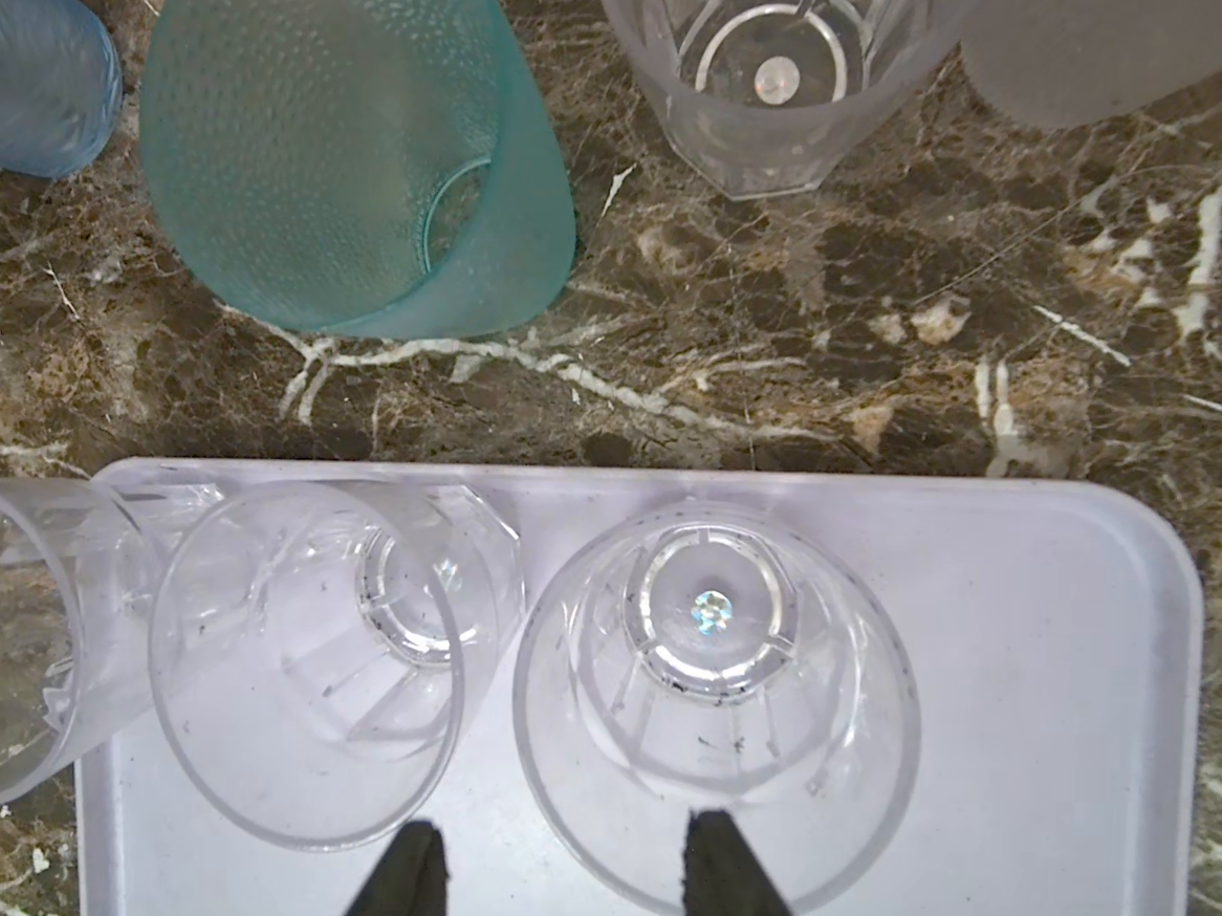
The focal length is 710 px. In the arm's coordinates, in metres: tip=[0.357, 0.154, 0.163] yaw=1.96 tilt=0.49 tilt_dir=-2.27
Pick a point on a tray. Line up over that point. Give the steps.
Tray: at (977, 700)
Going straight down, the gripper lands at: (662, 599)
Gap right in the picture ≈ 0.097 m
Gap up in the picture ≈ -0.026 m
Picture right, in the arm's axes = (cos(yaw), sin(yaw)) = (cos(1.96), sin(1.96)) = (-0.379, 0.925)
Picture up, in the arm's axes = (-sin(yaw), cos(yaw)) = (-0.925, -0.379)
Move = gap right * picture right + gap up * picture up = 0.097 * (-0.379, 0.925) + (-0.026) * (-0.925, -0.379) = (-0.013, 0.100) m
Goal = tip + move = (0.357, 0.154) + (-0.013, 0.100) = (0.344, 0.254) m
Distance to move = sqrt((-0.013)^2 + 0.100^2) = 0.101 m
Lined up before moving (within 0.02 m)? 0.101 >= 0.02, so no
